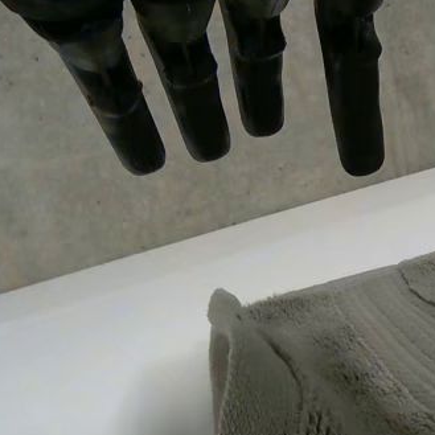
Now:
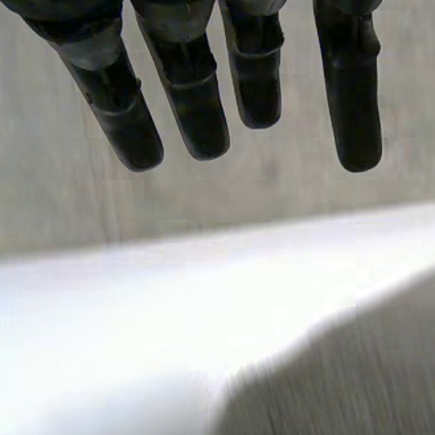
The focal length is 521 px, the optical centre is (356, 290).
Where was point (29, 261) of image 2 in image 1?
[342, 196]
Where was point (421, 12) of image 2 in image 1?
out of view
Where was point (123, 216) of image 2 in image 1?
[409, 147]
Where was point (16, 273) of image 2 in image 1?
[343, 203]
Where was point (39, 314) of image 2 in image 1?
[404, 221]
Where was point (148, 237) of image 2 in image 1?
[430, 164]
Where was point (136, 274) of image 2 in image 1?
out of view
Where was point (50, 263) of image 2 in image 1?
[363, 194]
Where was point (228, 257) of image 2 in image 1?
out of view
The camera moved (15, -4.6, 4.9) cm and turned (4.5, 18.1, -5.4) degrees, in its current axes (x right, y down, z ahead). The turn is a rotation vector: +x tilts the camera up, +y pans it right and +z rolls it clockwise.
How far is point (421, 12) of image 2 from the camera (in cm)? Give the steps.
In image 1: out of view, so can't triangulate
Depth by eye ≈ 78.1 cm
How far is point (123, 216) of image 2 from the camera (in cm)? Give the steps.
In image 1: (409, 147)
Lens distortion: small
Without the rotation = (409, 147) rotated by (-4.5, -18.1, 5.4) degrees = (255, 186)
Parallax in x = 255 - 123 = 132 px
Pixels from centre = 255 - 356 = -101 px
Depth = (focal length × move right - pixels from centre × move ahead) / parallax = (521 × 15 - (-101) × 4.9) / 132 = (7815 - (-494.9)) / 132 = 8309.9 / 132 = 63.0 cm
